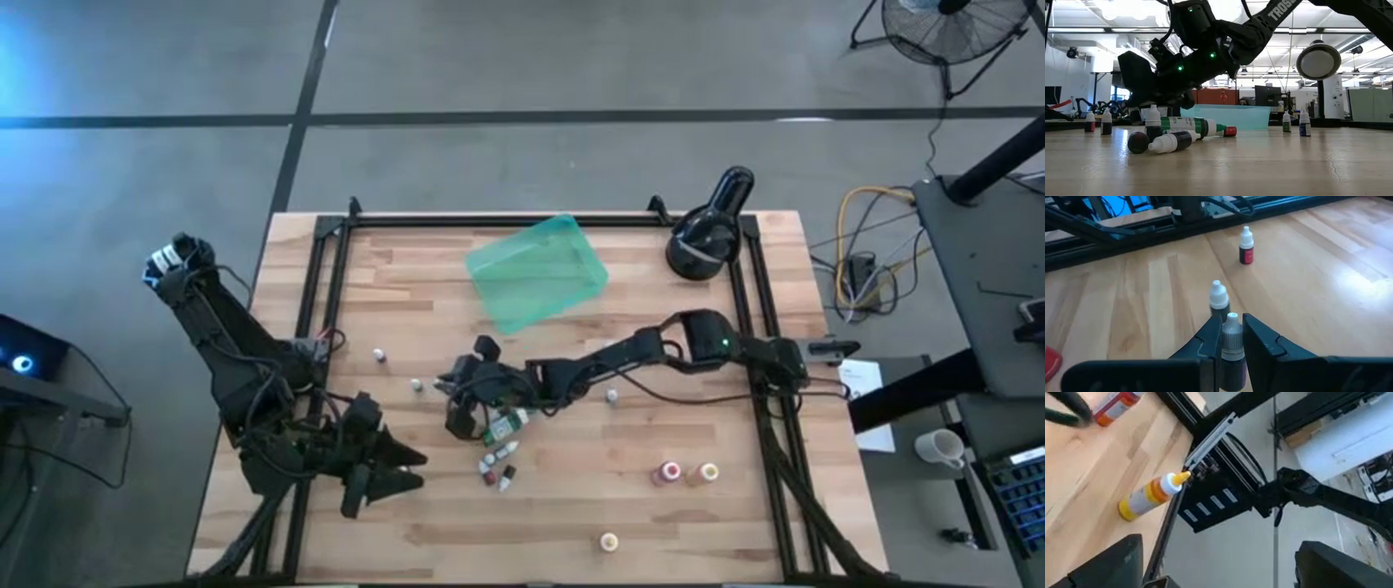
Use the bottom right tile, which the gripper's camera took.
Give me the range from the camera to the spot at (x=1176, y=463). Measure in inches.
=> 25.1
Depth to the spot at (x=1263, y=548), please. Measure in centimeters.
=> 260.0
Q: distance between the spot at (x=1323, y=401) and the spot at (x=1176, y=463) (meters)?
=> 3.474
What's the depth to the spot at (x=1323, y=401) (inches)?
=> 148.2
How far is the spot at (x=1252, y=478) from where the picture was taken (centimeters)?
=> 83.4
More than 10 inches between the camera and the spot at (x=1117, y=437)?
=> yes
